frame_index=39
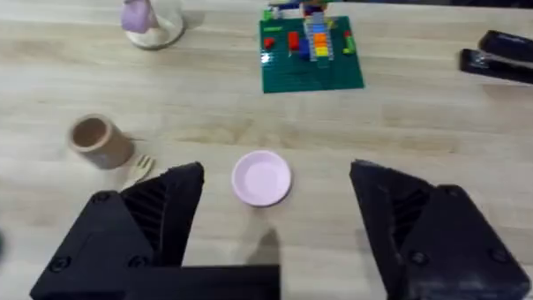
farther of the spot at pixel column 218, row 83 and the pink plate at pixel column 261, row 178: the spot at pixel column 218, row 83
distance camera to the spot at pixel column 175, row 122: 49 cm
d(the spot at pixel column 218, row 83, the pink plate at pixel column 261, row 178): 18 cm
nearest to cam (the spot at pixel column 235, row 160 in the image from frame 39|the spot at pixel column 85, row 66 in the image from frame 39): the spot at pixel column 235, row 160 in the image from frame 39
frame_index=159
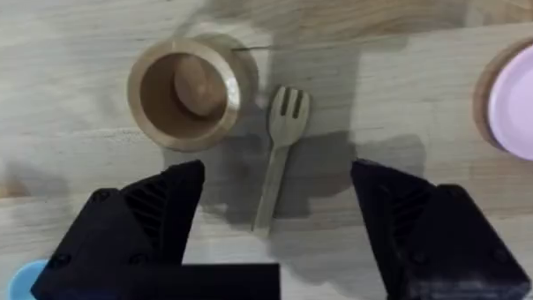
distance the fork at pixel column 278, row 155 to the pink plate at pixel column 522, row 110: 17 cm
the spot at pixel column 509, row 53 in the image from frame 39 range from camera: 46 cm
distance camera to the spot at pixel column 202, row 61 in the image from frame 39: 54 cm
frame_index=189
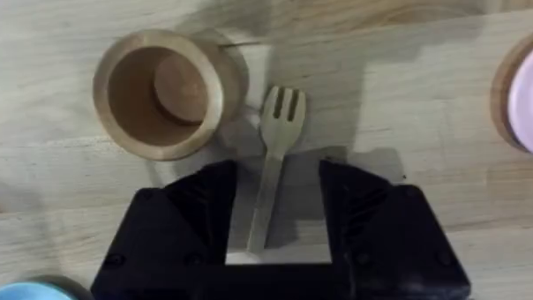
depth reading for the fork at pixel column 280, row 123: 19 cm
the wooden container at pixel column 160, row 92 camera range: 19 cm
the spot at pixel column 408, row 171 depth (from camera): 21 cm
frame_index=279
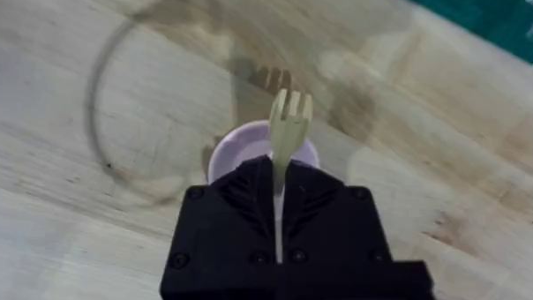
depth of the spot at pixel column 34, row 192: 22 cm
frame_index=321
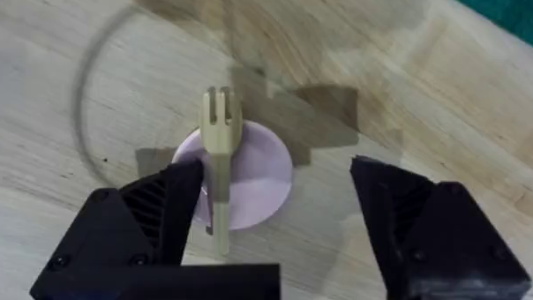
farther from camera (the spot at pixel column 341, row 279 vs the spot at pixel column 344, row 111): the spot at pixel column 341, row 279
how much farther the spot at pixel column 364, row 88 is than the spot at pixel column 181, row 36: 3 cm
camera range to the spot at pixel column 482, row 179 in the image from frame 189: 21 cm
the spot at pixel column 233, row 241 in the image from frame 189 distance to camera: 22 cm
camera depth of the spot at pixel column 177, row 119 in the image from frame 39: 49 cm
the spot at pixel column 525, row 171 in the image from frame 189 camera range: 20 cm
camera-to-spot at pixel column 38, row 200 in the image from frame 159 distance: 25 cm
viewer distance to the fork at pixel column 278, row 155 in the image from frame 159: 23 cm
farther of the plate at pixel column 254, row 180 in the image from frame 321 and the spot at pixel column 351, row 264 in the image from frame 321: the spot at pixel column 351, row 264 in the image from frame 321
